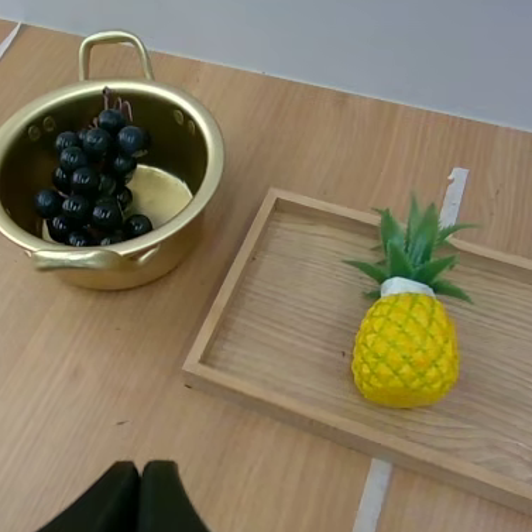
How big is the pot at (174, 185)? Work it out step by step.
Actual size ≈ 15.9 cm
Edge pixels: (34, 100), (187, 253)
Apparent size = √((187 - 34)² + (253 - 100)²) = 216 px
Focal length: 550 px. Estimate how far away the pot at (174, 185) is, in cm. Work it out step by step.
Distance = focal length · actual size / apparent size = 550 · 15.9 / 216 = 40.5 cm
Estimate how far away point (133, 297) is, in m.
0.394
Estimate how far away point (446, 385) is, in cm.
29.2
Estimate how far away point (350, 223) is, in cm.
38.9
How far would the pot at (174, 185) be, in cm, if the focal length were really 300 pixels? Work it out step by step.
Distance = focal length · actual size / apparent size = 300 · 15.9 / 216 = 22.1 cm
